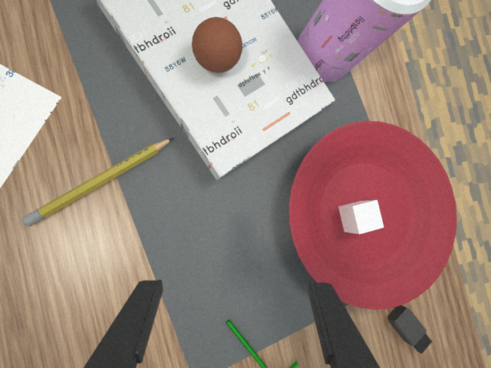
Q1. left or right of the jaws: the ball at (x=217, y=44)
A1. Left

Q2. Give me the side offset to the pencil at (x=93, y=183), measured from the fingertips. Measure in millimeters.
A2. 130 mm left

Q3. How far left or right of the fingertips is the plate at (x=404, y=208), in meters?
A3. 0.18 m right

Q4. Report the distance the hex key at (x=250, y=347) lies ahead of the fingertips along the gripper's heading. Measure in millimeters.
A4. Approx. 88 mm

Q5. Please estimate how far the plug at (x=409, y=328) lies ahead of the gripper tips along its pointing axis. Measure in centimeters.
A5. Approx. 11 cm

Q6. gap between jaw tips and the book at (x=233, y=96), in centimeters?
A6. Approx. 20 cm

